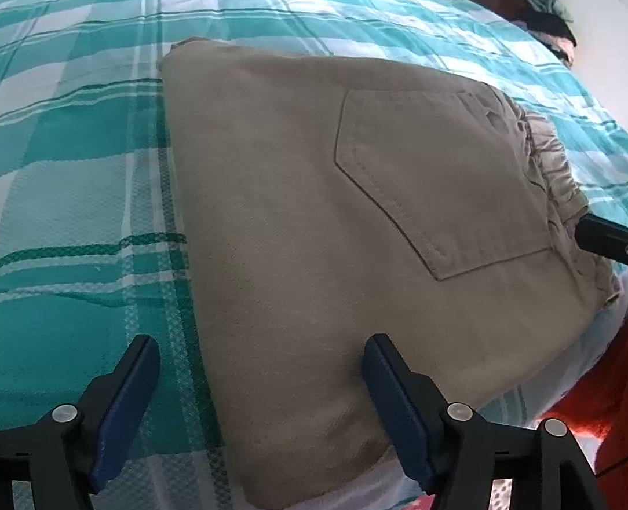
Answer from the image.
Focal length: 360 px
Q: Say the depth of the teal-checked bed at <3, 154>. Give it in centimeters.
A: Around 16.5 cm.
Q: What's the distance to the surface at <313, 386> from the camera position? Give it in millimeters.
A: 103 mm.
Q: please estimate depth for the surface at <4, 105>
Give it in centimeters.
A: About 19.9 cm from the camera.
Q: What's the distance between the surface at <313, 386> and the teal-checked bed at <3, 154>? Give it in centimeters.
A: ~24.1 cm
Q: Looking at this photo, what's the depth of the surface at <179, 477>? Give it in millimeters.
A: About 100 mm.
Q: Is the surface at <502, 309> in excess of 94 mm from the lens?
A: Yes
